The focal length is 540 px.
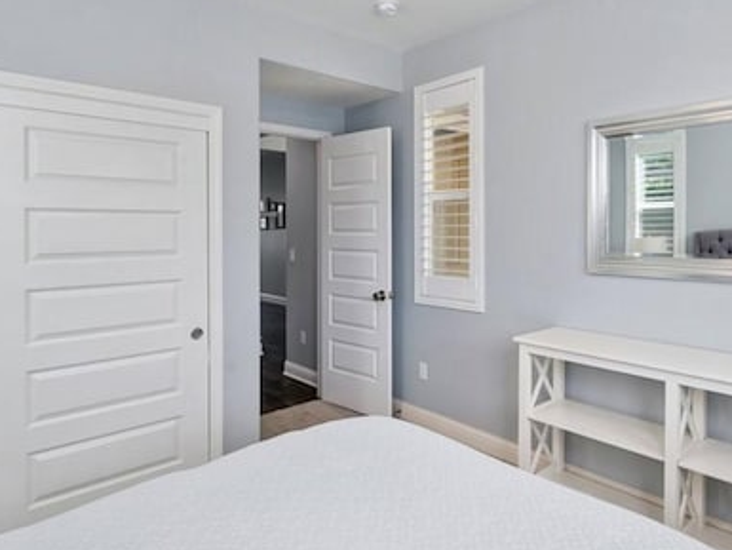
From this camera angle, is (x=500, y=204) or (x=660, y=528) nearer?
(x=660, y=528)

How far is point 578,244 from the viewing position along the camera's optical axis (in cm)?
266

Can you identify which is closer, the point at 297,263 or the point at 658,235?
the point at 658,235

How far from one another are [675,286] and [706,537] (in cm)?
105

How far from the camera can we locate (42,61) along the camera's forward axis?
2.37 metres

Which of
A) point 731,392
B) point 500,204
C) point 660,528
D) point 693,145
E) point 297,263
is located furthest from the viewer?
point 297,263

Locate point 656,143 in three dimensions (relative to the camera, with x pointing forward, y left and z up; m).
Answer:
(2.31, -1.33, 0.60)

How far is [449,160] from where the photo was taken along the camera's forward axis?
3.38 m

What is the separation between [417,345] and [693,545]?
2.63 meters

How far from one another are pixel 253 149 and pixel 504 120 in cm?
142

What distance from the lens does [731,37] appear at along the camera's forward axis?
2.06 meters

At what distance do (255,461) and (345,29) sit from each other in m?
2.66

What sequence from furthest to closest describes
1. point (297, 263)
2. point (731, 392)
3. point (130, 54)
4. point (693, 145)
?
point (297, 263) → point (130, 54) → point (693, 145) → point (731, 392)

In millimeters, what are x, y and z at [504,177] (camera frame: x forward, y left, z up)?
(3016, -809, 560)

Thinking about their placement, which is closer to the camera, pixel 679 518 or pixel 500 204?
pixel 679 518

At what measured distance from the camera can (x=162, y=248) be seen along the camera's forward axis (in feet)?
8.81

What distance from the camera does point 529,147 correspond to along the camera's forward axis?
287 centimetres

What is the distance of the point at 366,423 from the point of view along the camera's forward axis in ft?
5.72

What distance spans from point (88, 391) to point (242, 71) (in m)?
1.75

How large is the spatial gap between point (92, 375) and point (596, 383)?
7.81 feet

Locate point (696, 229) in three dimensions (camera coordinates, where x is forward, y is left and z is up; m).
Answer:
(2.19, -1.44, 0.20)

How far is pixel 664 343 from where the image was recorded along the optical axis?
7.62ft

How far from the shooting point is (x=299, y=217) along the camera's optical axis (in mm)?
4894
